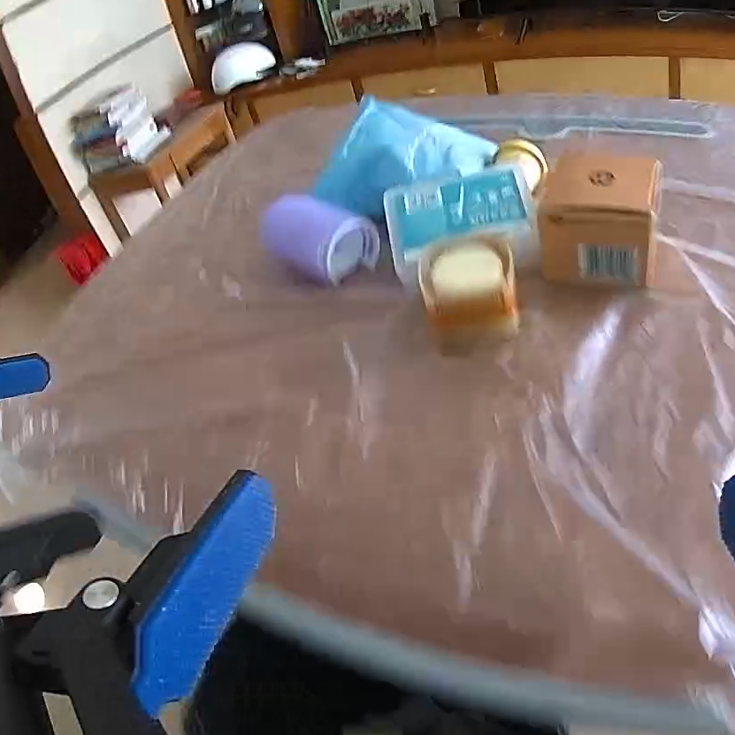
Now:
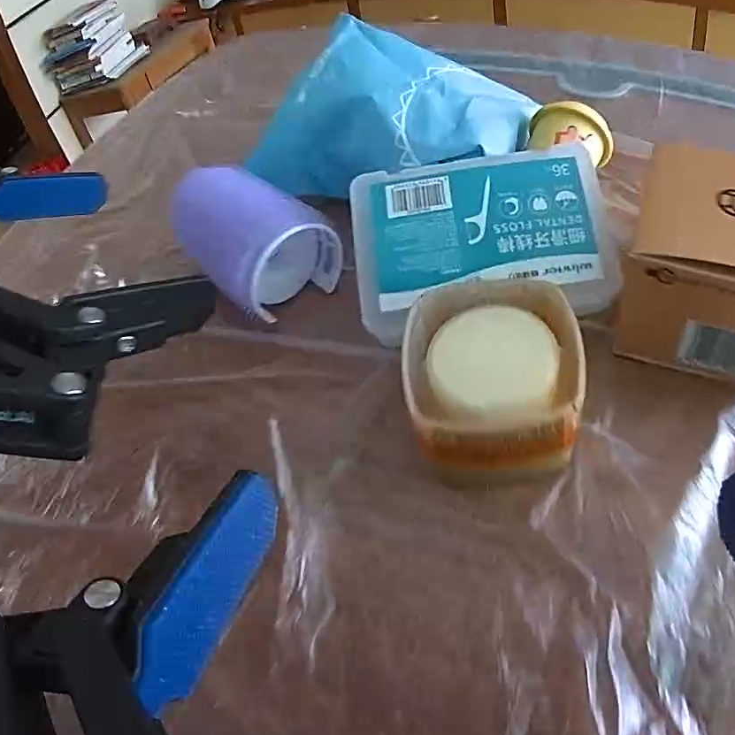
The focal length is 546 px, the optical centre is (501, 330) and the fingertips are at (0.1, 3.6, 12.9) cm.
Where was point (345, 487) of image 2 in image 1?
[387, 361]
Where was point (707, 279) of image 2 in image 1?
[584, 219]
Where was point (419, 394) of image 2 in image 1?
[428, 288]
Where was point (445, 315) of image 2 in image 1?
[439, 251]
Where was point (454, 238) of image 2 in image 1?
[444, 219]
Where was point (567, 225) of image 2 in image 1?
[509, 207]
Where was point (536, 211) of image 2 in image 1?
[491, 201]
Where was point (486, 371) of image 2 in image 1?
[462, 270]
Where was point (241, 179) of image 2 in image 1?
[310, 201]
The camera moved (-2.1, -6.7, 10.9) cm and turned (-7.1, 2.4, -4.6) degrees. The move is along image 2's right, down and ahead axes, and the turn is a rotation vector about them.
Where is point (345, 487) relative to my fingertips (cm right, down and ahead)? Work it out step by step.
Same point in image 1: (387, 361)
Lens distortion: small
Corrected for the turn = (387, 361) rotated by (7.1, -2.4, 4.6) degrees = (363, 283)
Shift in y = 283 - 487 = -204 px
Pixels from centre = 283 - 330 = -47 px
Depth = (focal length × move down - pixels from centre × move ahead) / shift = (546 × (-6.7) - (-47) × 10.9) / (-204) = (-3658.2 - (-512.3)) / (-204) = -3145.9 / (-204) = 15.4 cm
Right of the camera ≈ -4.7 cm
Down from the camera ≈ 4.7 cm
Offset = (right, down, depth) - fingertips = (-4.7, 4.7, 15.4) - (0.1, 3.6, 12.9) = (-4.8, 1.1, 2.5) cm
Would closing now pinch that exact spot? no
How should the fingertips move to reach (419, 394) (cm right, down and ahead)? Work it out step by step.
Same point in image 1: (428, 288)
Lens distortion: small
Corrected for the turn = (428, 288) rotated by (7.1, -2.4, 4.6) degrees = (409, 212)
Shift in y = 212 - 394 = -182 px
Pixels from centre = 212 - 330 = -118 px
Depth = (focal length × move down - pixels from centre × move ahead) / shift = (546 × (-6.7) - (-118) × 10.9) / (-182) = (-3658.2 - (-1286.2)) / (-182) = -2372 / (-182) = 13.0 cm
Right of the camera = (x - centre x) × depth / focal length = (419 - 501) × 13.0 / 546 = -2.0 cm
Down from the camera = (y - centre y) × depth / focal length = (394 - 330) × 13.0 / 546 = 1.5 cm
Offset = (right, down, depth) - fingertips = (-2.0, 1.5, 13.0) - (0.1, 3.6, 12.9) = (-2.1, -2.1, 0.1) cm
Would closing now pinch that exact spot? no
